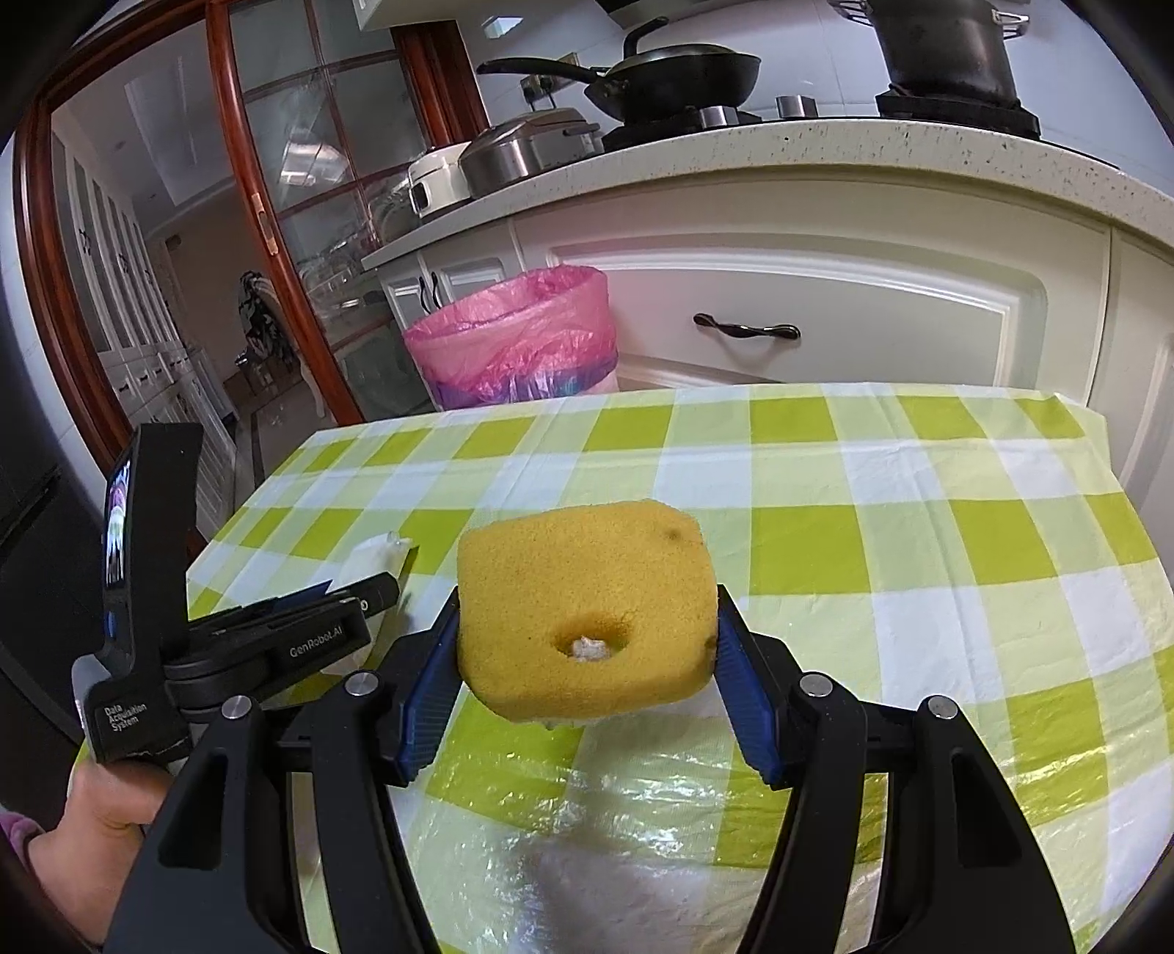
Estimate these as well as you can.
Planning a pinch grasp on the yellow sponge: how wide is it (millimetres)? 63 mm
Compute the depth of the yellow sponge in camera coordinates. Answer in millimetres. 109 mm
